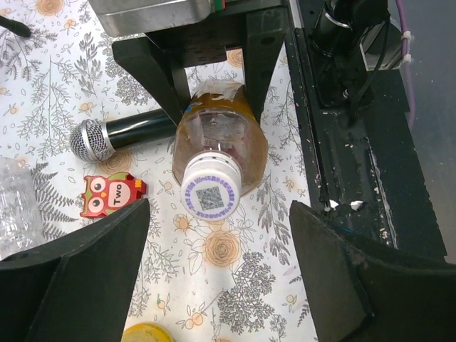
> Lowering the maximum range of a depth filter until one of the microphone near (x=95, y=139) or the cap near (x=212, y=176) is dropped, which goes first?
the microphone
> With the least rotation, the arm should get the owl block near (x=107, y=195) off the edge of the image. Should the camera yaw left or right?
right
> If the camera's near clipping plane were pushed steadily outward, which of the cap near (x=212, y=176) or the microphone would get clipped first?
the cap
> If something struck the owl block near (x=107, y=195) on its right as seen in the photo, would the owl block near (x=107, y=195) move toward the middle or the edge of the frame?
the edge
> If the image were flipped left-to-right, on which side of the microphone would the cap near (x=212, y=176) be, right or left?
left
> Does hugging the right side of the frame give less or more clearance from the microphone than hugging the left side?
more
